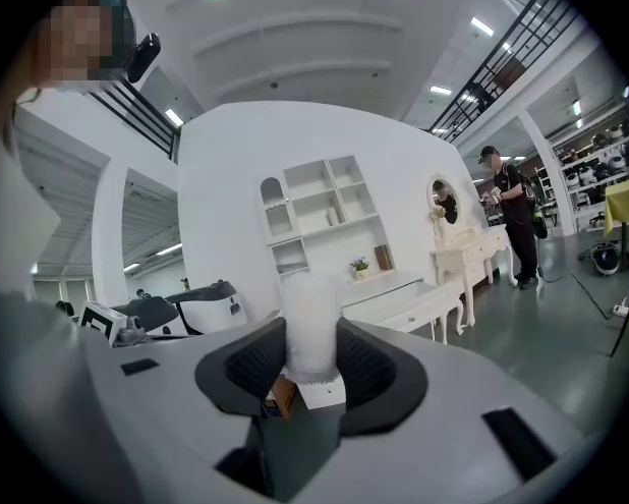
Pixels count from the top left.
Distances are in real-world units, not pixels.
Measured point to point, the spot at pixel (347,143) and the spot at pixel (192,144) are 2.09 m apart.
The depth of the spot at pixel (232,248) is 1.45 m.
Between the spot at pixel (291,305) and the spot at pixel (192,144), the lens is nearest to the spot at pixel (291,305).
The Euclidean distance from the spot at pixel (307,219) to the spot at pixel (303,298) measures 1.40 m.
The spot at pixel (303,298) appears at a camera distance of 0.10 m.
